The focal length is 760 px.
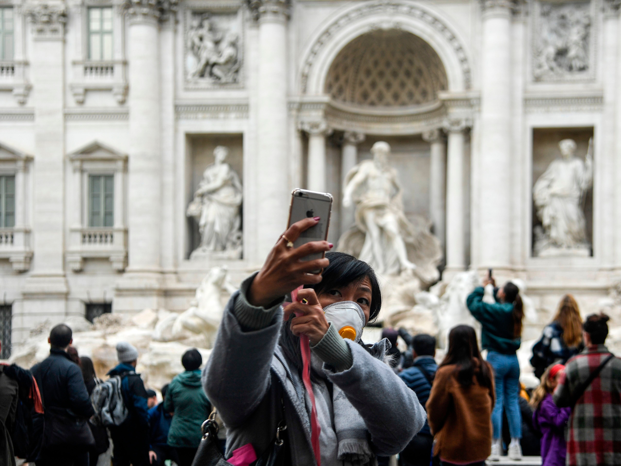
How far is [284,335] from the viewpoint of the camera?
8.86 ft

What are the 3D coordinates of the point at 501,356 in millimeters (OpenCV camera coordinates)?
(2073, 1344, 8275)

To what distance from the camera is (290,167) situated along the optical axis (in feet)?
61.0

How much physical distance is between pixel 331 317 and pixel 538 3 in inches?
692

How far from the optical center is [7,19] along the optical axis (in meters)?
19.6

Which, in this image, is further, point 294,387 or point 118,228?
point 118,228

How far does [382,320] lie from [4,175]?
10.5m

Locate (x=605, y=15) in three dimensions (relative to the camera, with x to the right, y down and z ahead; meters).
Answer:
(7.00, -5.17, 18.12)

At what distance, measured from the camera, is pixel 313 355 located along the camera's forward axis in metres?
2.70

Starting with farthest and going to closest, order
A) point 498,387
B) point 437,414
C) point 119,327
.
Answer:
point 119,327
point 498,387
point 437,414

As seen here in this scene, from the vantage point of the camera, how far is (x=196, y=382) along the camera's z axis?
23.0 feet

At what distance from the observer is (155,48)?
18.6 m

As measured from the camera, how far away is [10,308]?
1930 centimetres

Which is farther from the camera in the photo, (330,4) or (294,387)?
(330,4)

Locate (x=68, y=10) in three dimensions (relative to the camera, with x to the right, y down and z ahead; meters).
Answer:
(-6.14, -5.65, 19.25)

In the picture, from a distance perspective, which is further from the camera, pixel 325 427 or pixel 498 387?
pixel 498 387

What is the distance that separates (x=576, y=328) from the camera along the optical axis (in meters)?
9.16

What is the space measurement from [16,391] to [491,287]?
11693 mm

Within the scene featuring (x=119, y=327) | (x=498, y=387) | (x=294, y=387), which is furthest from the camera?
(x=119, y=327)

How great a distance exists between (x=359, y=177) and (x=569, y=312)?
9637 millimetres

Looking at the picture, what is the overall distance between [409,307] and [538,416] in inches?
410

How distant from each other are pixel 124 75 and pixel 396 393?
17813 millimetres

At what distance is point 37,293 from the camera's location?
1888 cm
